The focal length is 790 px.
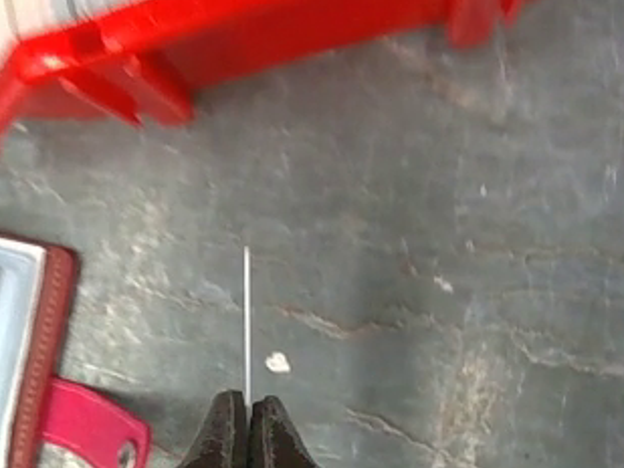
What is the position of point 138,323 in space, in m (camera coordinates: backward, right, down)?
(-0.248, -0.055, 0.029)

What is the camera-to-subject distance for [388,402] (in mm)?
239

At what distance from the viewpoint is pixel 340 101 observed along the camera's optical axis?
246mm

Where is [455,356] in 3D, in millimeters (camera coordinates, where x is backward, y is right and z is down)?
(-238, 43, 37)

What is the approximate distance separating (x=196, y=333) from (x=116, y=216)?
45mm

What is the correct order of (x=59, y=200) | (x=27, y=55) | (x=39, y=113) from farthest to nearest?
(x=59, y=200), (x=39, y=113), (x=27, y=55)

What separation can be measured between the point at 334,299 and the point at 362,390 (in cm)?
2.9

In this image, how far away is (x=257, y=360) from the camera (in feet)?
0.799

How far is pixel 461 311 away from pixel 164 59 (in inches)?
4.42

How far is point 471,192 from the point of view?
0.791 feet

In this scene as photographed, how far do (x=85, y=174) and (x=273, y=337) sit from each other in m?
0.080

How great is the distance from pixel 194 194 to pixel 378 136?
0.194 ft

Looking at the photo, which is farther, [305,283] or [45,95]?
[305,283]

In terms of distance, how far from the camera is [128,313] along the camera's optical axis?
248mm

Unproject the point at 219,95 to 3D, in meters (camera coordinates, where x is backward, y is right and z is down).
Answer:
(-0.250, -0.029, -0.042)

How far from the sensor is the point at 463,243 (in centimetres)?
24.0

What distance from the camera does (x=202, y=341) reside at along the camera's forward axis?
245mm

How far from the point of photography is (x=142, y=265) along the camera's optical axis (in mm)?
249

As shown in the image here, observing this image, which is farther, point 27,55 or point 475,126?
point 475,126

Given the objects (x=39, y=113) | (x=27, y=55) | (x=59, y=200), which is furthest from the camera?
(x=59, y=200)

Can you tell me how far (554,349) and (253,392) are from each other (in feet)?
0.299

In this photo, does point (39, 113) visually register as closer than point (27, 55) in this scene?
No

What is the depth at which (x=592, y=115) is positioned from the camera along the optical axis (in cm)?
23.9
